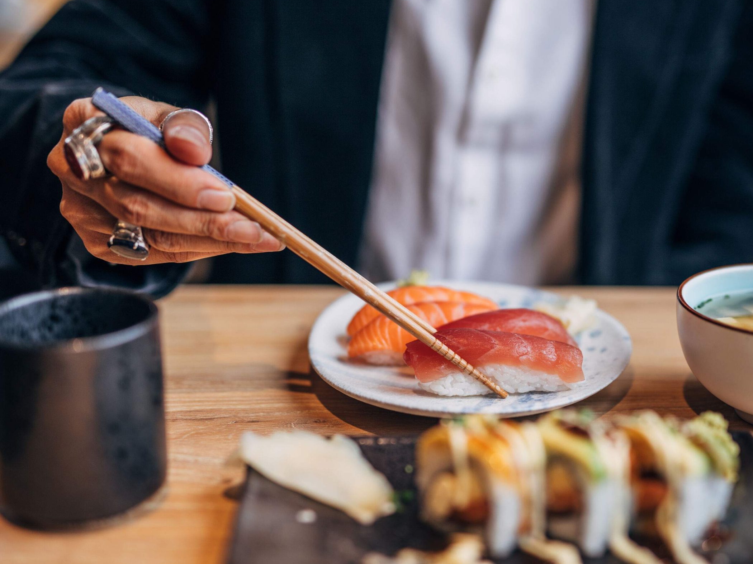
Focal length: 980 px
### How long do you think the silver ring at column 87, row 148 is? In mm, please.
27 millimetres.

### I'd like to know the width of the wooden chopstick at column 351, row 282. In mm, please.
About 8 millimetres across.

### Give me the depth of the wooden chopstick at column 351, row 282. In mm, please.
Depth: 444 millimetres.

